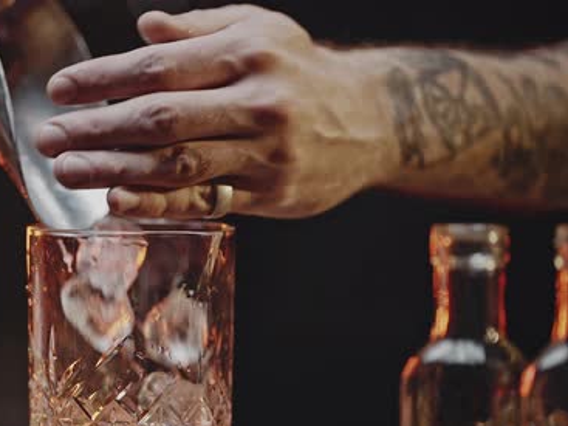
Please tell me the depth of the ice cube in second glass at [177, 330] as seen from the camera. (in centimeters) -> The depth is 84.3 cm.
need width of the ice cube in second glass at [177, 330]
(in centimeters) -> That'd be about 2.9 cm.
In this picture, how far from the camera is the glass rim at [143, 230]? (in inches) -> It's roughly 33.9 in from the lens.
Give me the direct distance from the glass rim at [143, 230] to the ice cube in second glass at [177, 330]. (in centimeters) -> 5.2 cm or so.
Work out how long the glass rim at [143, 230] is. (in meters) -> Looks like 0.095 m.
